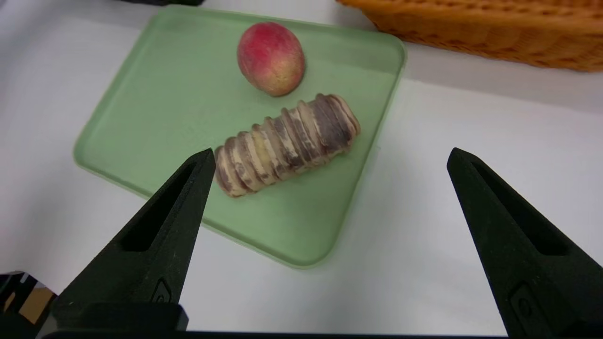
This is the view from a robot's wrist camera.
Estimate the peach at (271, 58)'s real width, not how big it looks in the image. Give it in inches. No need to be exact. Reply in plain English.
In reality, the peach at (271, 58) is 3 in wide.
How far off is the peach at (271, 58) from the tray at (181, 100), in inches? No need to be exact. Reply in plain English.
Between the tray at (181, 100) and the peach at (271, 58), the distance is 6 in.
